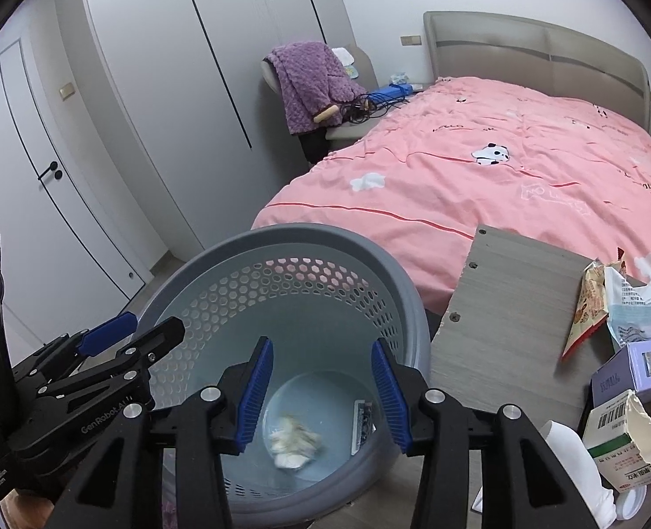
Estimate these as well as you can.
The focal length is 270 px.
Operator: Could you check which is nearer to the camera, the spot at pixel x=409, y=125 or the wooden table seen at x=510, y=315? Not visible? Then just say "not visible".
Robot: The wooden table seen at x=510, y=315.
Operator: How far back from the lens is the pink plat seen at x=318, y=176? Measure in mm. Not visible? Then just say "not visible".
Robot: not visible
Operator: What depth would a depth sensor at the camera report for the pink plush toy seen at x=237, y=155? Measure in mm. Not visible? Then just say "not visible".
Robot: not visible
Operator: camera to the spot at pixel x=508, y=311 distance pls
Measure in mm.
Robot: 168 millimeters.
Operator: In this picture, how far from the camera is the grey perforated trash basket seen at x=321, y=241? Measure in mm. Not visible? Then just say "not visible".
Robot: 257 millimeters.
